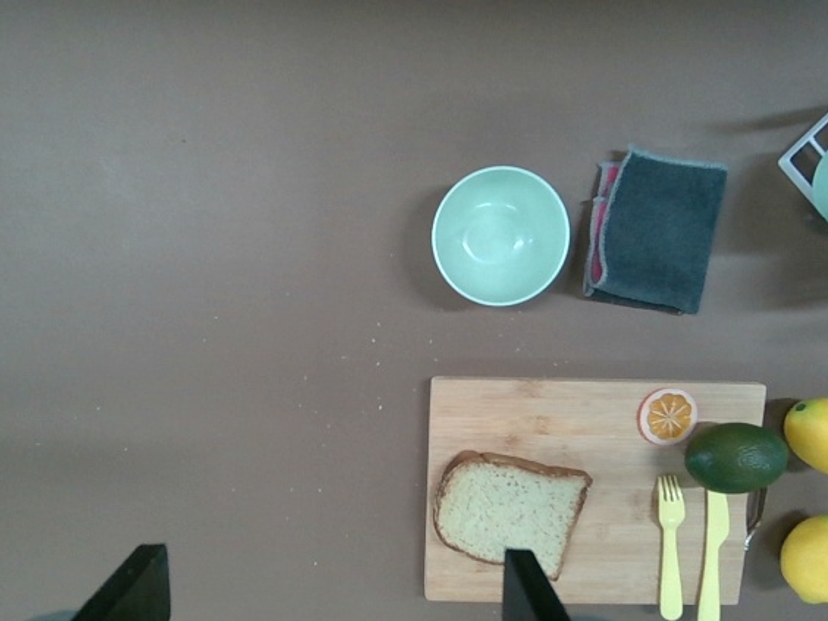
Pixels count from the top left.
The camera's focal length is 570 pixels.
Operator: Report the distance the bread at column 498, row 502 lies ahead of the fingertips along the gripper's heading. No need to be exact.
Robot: about 38 centimeters
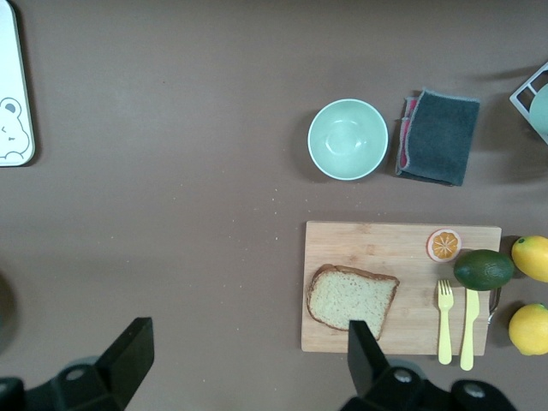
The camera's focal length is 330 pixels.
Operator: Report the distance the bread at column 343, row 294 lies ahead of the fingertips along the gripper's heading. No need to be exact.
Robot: about 38 centimeters
